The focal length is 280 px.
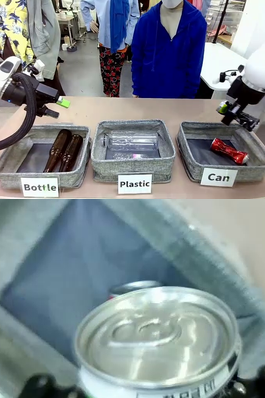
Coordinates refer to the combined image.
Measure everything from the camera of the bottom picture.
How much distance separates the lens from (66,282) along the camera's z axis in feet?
0.94

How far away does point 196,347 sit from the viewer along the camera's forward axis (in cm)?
10.2

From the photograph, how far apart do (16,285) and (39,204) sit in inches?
3.55

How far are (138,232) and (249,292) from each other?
0.12m

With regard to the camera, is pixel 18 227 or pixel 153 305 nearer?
pixel 153 305

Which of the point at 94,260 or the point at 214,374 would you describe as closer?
the point at 214,374

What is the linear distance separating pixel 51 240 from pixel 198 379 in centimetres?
22.4

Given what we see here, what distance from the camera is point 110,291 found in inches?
11.27

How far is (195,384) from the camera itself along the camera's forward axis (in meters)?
0.09

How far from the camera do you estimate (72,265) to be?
0.28 meters

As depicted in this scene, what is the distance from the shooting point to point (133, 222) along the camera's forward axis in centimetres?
26.2

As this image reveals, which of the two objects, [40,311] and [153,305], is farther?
[40,311]

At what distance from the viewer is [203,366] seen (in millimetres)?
97

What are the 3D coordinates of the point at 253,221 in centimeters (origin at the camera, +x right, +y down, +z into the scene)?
(12.7, -8.0, 26.9)

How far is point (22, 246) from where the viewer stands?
274 millimetres

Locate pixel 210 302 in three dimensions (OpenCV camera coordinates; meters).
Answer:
(0.033, 0.002, 0.116)

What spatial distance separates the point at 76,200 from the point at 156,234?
0.279 ft
